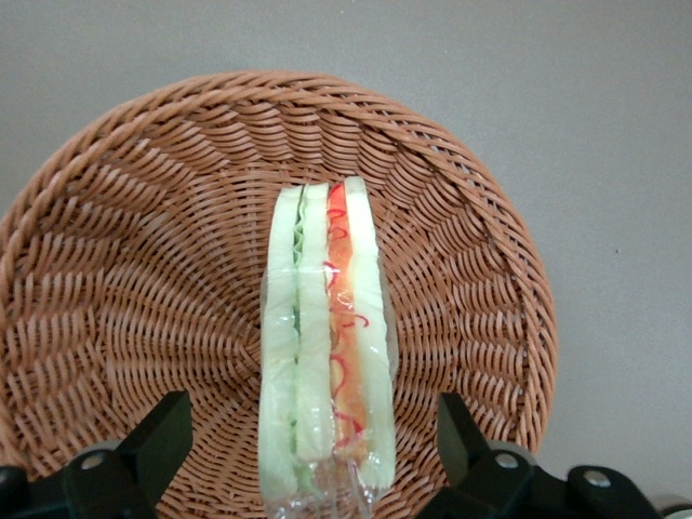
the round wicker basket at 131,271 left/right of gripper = left
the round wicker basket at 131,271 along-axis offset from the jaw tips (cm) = 8.8
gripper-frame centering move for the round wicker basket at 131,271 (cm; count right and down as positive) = (-11.4, -3.5)
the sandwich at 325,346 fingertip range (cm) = 2.1
